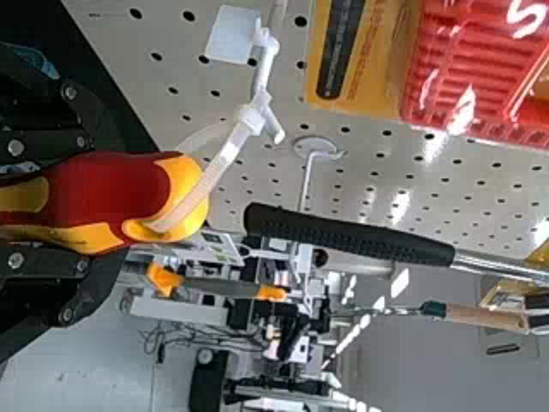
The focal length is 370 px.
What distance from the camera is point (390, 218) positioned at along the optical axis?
388mm

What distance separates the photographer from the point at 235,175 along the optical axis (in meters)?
0.35

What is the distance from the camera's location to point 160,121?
28.6 centimetres

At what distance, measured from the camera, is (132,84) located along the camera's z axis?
9.92 inches

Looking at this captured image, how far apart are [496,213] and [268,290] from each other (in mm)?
235

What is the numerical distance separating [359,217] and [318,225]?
175mm

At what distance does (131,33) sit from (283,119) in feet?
0.35

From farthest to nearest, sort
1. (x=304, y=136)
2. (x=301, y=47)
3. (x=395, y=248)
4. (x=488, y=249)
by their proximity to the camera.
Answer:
(x=488, y=249), (x=304, y=136), (x=395, y=248), (x=301, y=47)

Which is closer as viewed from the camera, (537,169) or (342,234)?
(342,234)

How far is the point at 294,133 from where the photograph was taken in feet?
0.90

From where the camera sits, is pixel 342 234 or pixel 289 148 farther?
pixel 289 148

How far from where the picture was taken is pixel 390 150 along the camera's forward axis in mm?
276

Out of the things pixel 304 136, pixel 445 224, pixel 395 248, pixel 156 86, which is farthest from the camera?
pixel 445 224

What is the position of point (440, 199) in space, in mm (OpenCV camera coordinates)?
(153, -6, 334)

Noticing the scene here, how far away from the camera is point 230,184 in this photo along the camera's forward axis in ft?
1.21

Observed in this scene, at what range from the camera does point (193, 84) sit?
0.798 feet

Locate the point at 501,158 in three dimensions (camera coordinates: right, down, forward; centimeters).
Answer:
(16.7, -3.5, 26.2)

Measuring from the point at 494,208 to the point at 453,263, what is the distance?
0.14 m

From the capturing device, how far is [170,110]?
10.71 inches

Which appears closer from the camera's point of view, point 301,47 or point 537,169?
point 301,47

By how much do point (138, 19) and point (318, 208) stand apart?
0.25m

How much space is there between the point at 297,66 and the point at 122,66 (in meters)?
0.11

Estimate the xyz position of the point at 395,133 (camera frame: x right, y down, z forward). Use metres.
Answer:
(0.085, -0.051, 0.256)
